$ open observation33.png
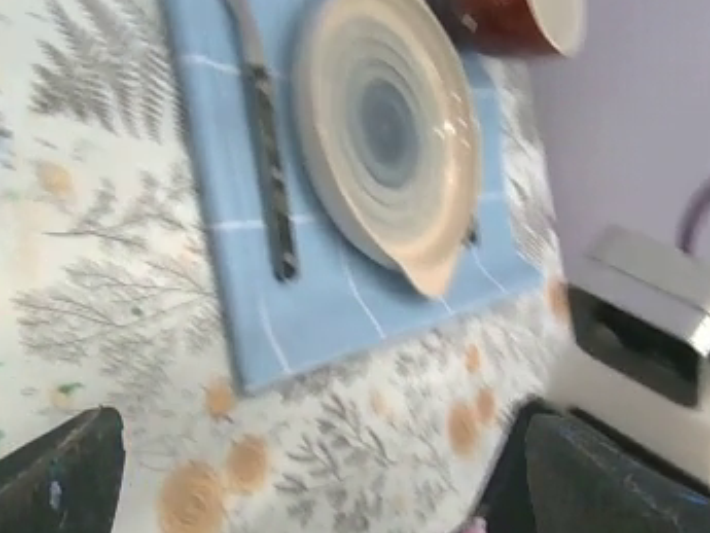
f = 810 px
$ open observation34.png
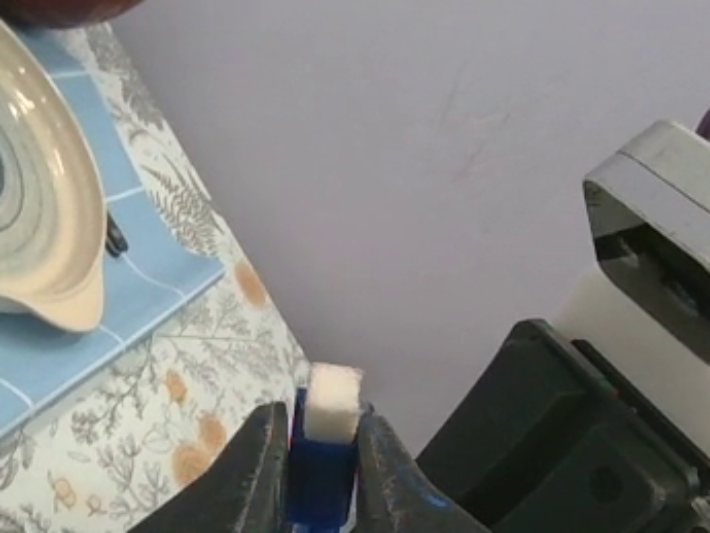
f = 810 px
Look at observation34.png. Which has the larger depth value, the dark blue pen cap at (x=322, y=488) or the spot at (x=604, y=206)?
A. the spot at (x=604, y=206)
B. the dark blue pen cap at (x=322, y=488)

A

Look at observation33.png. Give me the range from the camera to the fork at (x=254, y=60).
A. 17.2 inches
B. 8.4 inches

A

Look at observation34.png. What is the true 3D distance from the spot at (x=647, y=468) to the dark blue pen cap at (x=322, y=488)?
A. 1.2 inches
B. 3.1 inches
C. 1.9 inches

B

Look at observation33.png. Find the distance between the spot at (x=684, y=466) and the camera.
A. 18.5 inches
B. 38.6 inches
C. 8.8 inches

C

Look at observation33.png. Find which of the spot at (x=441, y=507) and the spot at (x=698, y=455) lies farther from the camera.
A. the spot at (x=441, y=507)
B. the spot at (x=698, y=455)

A

